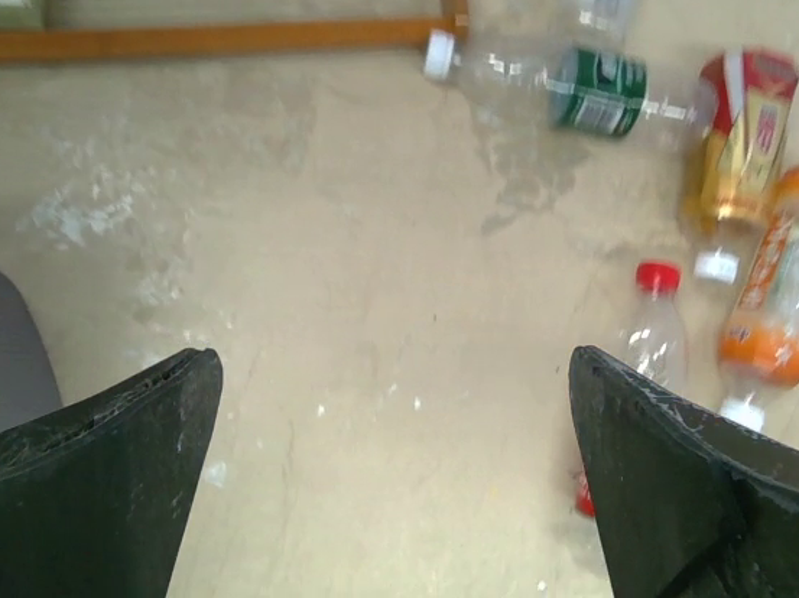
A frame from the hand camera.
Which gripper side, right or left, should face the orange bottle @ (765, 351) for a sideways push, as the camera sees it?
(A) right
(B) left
A
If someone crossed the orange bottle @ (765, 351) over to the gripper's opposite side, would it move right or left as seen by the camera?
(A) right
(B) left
B
